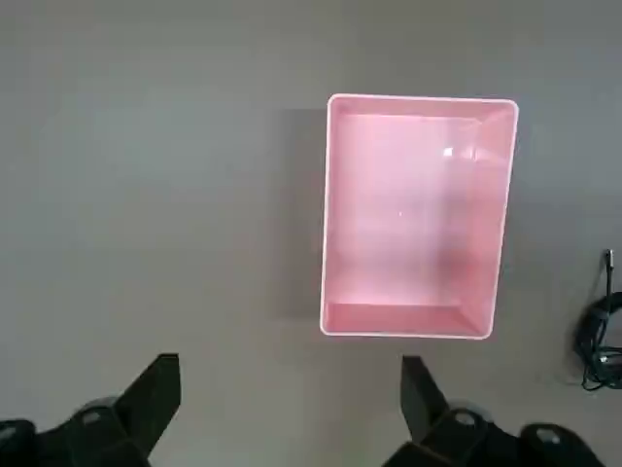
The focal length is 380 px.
- Depth of the pink box at (417, 214) from the viewer?
(A) 59.2 centimetres
(B) 97.4 centimetres
- (A)
- Which is the closer of the two, the spot at pixel (479, 116) or the spot at pixel (78, 338)?
(A) the spot at pixel (479, 116)
(B) the spot at pixel (78, 338)
- (A)
- Depth reading at the coil at (599, 336)?
(A) 29.4 centimetres
(B) 61.6 centimetres
(C) 129.1 centimetres
(D) 14.0 centimetres
- (B)
- depth of the spot at pixel (192, 78)
(A) 139.8 centimetres
(B) 55.7 centimetres
(C) 221.5 centimetres
(D) 88.2 centimetres
- (B)
